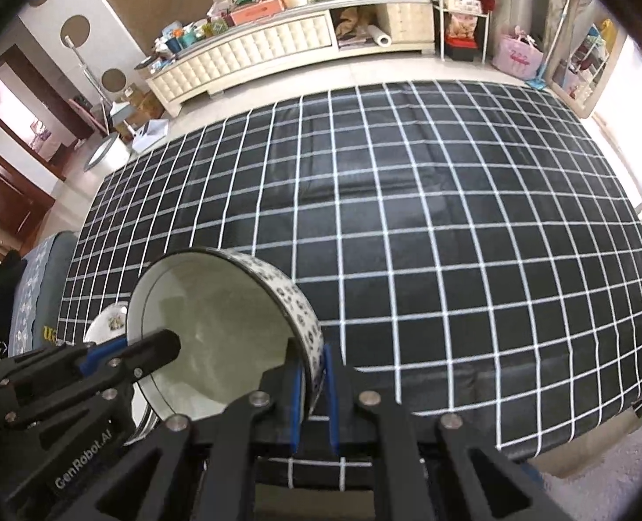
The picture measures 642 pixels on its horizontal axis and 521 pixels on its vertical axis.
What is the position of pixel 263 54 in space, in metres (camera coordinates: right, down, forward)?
(-0.305, -1.169, 1.160)

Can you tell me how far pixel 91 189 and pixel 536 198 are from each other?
7.738 ft

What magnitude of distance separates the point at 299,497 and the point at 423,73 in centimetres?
162.1

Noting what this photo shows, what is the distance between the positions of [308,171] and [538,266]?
30.8cm

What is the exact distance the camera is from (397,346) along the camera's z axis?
0.233 meters

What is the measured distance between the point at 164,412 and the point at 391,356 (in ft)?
0.631

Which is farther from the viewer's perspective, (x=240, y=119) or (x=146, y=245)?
(x=240, y=119)

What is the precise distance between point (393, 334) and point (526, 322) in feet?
0.479

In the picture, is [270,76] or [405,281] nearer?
[405,281]

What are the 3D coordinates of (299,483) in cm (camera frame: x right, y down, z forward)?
(-1.9, 21.4, 19.1)

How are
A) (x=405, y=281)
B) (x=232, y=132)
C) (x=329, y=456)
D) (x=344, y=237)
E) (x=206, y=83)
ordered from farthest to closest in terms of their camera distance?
(x=206, y=83) → (x=232, y=132) → (x=344, y=237) → (x=405, y=281) → (x=329, y=456)

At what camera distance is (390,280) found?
10.27 inches

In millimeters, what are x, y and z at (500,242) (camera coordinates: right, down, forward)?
(199, -22, 250)

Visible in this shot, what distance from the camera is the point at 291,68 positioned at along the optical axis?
1315 millimetres

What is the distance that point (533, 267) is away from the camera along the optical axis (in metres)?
0.229

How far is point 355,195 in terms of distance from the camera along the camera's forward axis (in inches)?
12.25

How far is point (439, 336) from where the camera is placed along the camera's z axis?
0.228 m

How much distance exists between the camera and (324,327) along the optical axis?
0.837ft

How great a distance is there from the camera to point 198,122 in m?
1.280

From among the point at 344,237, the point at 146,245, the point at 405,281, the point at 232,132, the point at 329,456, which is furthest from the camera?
the point at 232,132

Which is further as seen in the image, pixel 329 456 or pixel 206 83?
pixel 206 83

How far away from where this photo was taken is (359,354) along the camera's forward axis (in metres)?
0.237

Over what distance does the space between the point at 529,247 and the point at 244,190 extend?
14.68 inches
